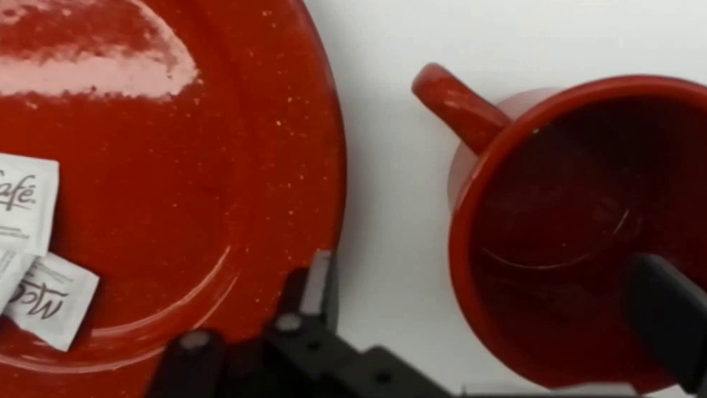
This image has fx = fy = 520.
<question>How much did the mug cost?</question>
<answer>I can't tell the mug's price from a photo.</answer>
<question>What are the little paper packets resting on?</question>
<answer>The red plate</answer>
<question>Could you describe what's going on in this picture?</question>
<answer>A glossy red plate and a red mug sit on a white surface, seen from above. A few small white paper packets with dark lettering lie on the plate. Dark gripper parts show along the bottom and right edges.</answer>
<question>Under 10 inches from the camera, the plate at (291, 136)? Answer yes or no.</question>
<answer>yes</answer>
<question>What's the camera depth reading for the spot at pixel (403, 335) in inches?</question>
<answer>9.4 inches</answer>
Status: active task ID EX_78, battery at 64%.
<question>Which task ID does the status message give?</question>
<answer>The active task ID is EX_78.</answer>
